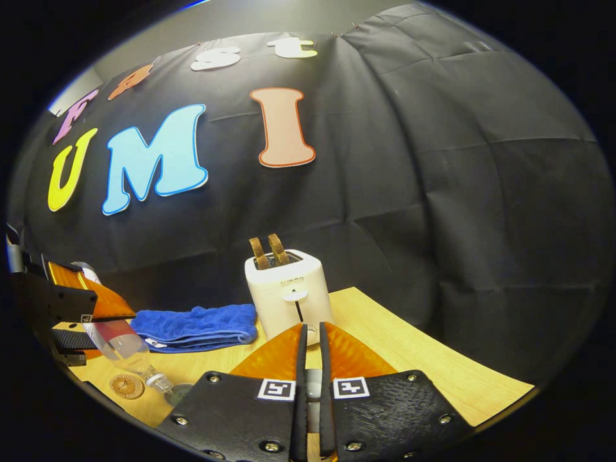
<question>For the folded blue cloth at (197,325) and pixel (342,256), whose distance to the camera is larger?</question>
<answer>pixel (342,256)</answer>
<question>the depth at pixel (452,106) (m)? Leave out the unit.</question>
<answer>0.295</answer>
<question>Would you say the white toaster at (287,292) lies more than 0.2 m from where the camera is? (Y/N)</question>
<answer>Y</answer>
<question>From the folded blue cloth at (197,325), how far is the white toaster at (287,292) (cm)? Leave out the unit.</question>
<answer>25.4</answer>
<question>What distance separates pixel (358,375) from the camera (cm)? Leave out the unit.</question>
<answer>7.4</answer>
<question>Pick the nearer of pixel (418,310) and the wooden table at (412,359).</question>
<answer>wooden table at (412,359)</answer>
